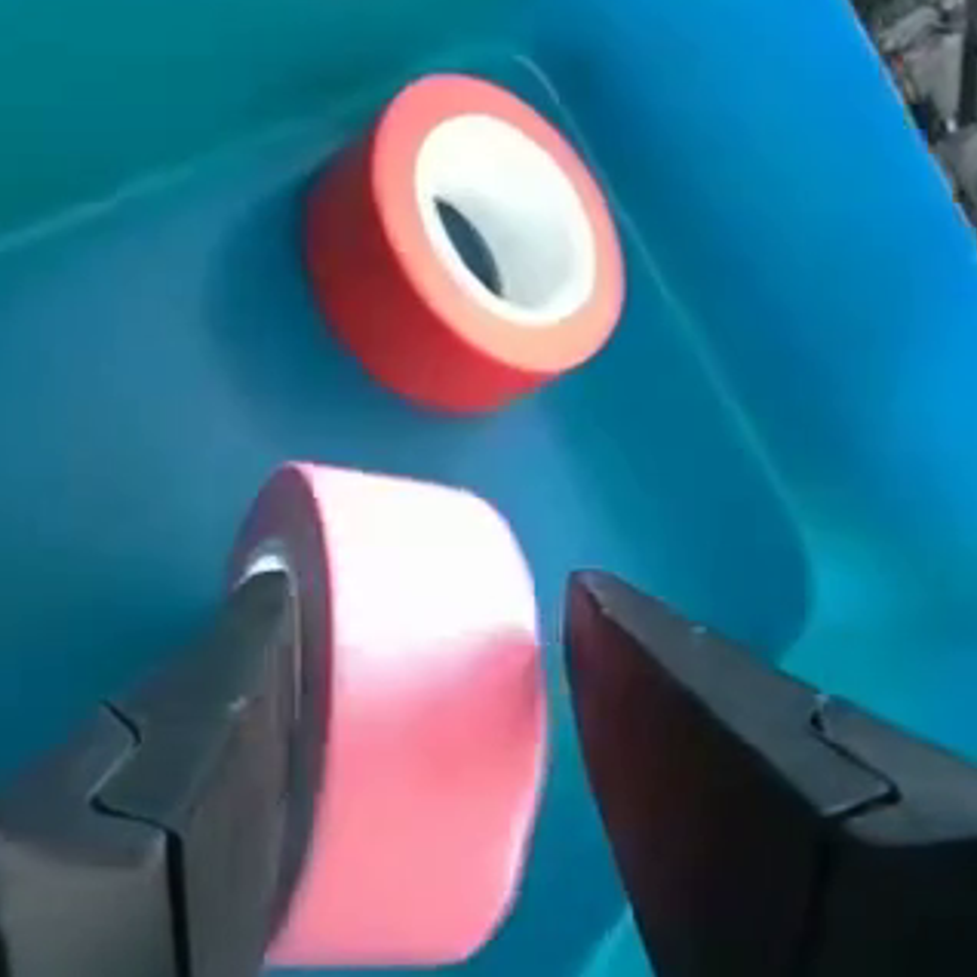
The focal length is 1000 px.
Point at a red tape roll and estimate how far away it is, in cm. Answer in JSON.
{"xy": [462, 336], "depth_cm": 18.0}
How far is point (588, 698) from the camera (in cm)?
10.7
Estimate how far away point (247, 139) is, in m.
0.19
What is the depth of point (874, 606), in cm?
25.7
